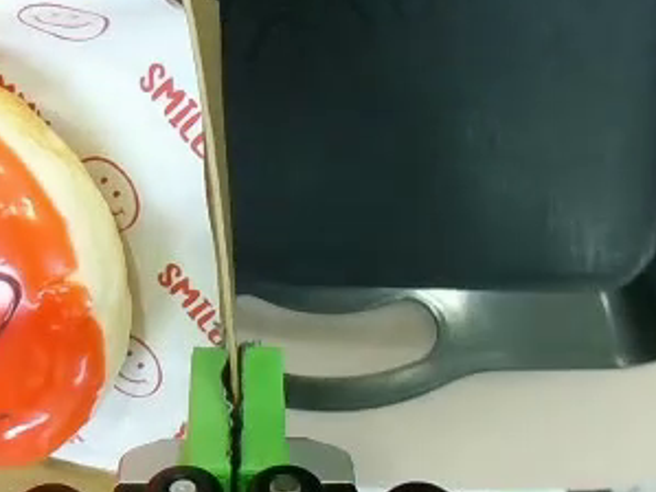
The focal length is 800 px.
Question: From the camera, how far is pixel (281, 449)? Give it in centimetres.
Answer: 11.9 centimetres

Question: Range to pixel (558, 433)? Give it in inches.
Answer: 13.6 inches

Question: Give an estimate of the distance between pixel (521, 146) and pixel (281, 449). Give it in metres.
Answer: 0.174 metres

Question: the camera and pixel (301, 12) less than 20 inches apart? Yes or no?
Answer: Yes

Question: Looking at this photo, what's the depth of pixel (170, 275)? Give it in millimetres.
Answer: 157 millimetres

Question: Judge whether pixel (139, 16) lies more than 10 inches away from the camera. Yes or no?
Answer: No

